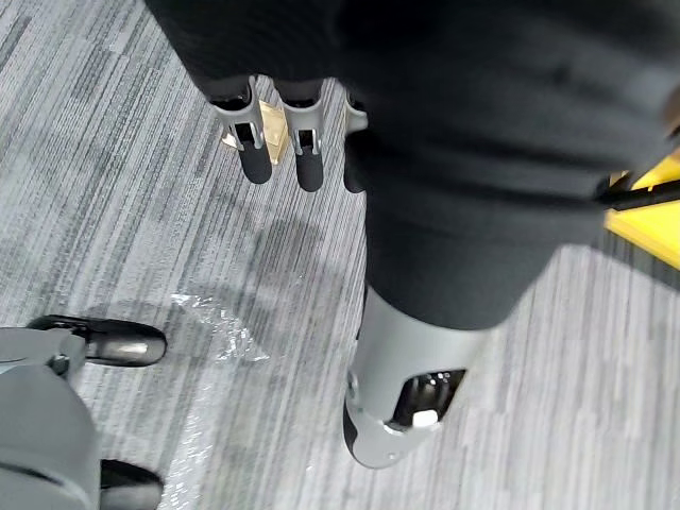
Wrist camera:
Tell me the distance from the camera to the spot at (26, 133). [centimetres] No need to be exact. It's 53 cm away.
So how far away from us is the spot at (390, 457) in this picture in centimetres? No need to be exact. Roughly 16 cm.
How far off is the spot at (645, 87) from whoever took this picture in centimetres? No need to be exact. 5 cm from the camera.
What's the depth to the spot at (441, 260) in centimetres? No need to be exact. About 7 cm from the camera.
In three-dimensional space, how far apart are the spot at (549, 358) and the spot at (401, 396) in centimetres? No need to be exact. They're about 80 cm apart.
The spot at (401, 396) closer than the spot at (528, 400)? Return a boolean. True
